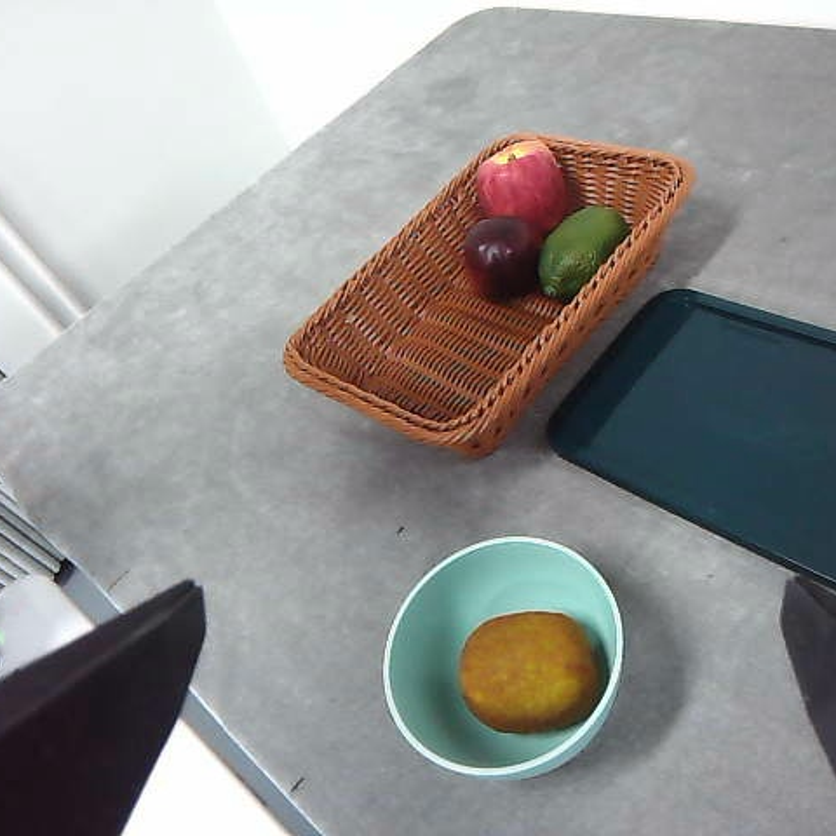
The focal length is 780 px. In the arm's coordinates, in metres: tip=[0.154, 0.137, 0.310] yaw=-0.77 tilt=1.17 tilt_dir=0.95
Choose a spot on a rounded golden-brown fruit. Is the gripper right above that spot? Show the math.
Rounded golden-brown fruit: pixel (530, 669)
Going straight down, the gripper lands: below the image
Gap right in the image: about -0.063 m
Gap up in the image: about 0.114 m
Image right, in the arm's axes = (cos(yaw), sin(yaw)) = (cos(-0.77), sin(-0.77)) = (0.718, -0.696)
Image up, in the arm's axes = (-sin(yaw), cos(yaw)) = (0.696, 0.718)
Move = gap right * image right + gap up * image up = -0.063 * (0.718, -0.696) + 0.114 * (0.696, 0.718) = (0.034, 0.126) m
New position = tip + move = (0.154, 0.137) + (0.034, 0.126) = (0.188, 0.263) m
Distance to move = sqrt(0.034^2 + 0.126^2) = 0.131 m
Lined up (within 0.02 m)? 0.131 >= 0.02, so no
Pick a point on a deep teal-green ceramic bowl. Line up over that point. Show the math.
Deep teal-green ceramic bowl: pixel (429, 601)
Going straight down, the gripper lands: below the image
Gap right in the image: about -0.118 m
Gap up in the image: about 0.159 m
Image right, in the arm's axes = (cos(yaw), sin(yaw)) = (cos(-0.77), sin(-0.77)) = (0.718, -0.696)
Image up, in the arm's axes = (-sin(yaw), cos(yaw)) = (0.696, 0.718)
Move = gap right * image right + gap up * image up = -0.118 * (0.718, -0.696) + 0.159 * (0.696, 0.718) = (0.026, 0.196) m
New position = tip + move = (0.154, 0.137) + (0.026, 0.196) = (0.180, 0.333) m
Distance to move = sqrt(0.026^2 + 0.196^2) = 0.198 m
Lined up before moving (within 0.02 m)? 0.198 >= 0.02, so no
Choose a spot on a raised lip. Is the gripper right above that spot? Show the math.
Raised lip: pixel (755, 546)
Going straight down, the gripper lands: below the image
Gap right in the image: about 0.057 m
Gap up in the image: about 0.185 m
Image right, in the arm's axes = (cos(yaw), sin(yaw)) = (cos(-0.77), sin(-0.77)) = (0.718, -0.696)
Image up, in the arm's axes = (-sin(yaw), cos(yaw)) = (0.696, 0.718)
Move = gap right * image right + gap up * image up = 0.057 * (0.718, -0.696) + 0.185 * (0.696, 0.718) = (0.170, 0.093) m
New position = tip + move = (0.154, 0.137) + (0.170, 0.093) = (0.324, 0.230) m
Distance to move = sqrt(0.170^2 + 0.093^2) = 0.194 m
Lined up (within 0.02 m)? 0.194 >= 0.02, so no
